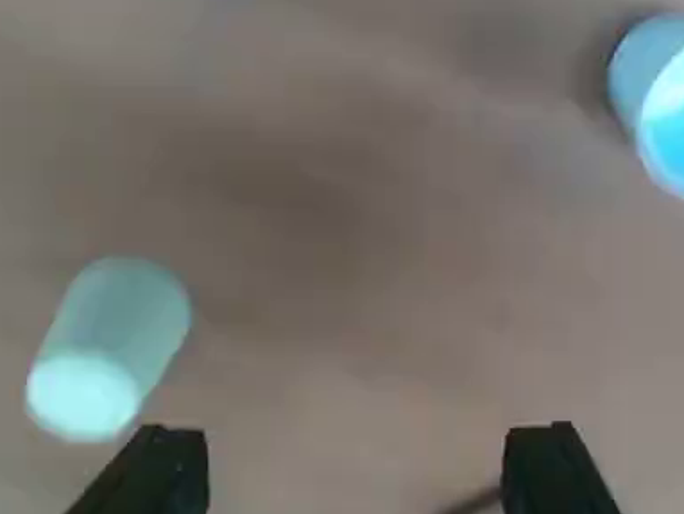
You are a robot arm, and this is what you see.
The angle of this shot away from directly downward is 30 degrees.
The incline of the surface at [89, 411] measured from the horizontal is 3 degrees.
